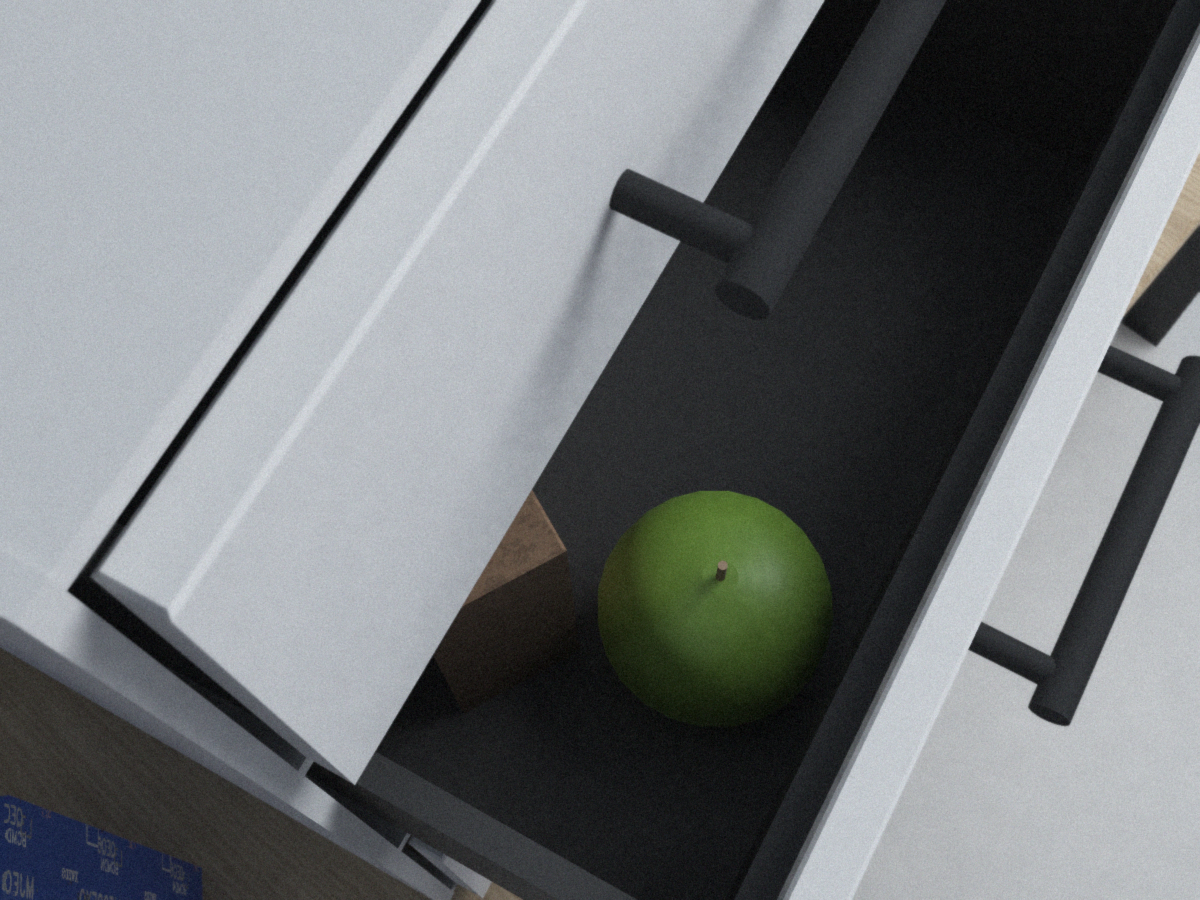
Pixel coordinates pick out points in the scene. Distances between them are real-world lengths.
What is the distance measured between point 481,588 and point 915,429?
179 millimetres

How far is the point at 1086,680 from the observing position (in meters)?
0.365

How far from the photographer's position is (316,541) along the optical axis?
20.6cm

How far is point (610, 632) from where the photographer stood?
0.395 metres

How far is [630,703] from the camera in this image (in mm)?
430

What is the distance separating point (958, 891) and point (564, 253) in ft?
4.005

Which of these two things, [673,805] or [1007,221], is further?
[1007,221]

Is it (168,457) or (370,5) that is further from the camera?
(168,457)

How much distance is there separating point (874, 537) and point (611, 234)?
0.663 feet

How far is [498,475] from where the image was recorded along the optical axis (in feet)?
0.922

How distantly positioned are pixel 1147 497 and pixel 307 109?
0.269m

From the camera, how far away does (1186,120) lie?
355mm

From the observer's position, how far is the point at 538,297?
0.251 m

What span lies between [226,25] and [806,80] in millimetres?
346

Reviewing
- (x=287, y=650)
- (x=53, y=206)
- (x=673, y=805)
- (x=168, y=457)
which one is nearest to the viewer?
(x=53, y=206)

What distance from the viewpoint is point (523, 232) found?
0.745 ft

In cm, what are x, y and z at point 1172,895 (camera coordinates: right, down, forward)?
(52.5, 40.8, 133.6)

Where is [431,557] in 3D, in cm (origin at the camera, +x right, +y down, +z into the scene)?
(-3.1, 2.0, 26.4)

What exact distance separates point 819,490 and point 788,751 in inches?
3.22

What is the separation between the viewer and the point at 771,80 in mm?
344

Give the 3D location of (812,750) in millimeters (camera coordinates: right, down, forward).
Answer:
(47, 67, 324)

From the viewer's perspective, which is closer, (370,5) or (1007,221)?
(370,5)

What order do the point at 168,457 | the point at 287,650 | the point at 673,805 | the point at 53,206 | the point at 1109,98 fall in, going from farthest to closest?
the point at 1109,98 > the point at 673,805 > the point at 168,457 > the point at 287,650 > the point at 53,206
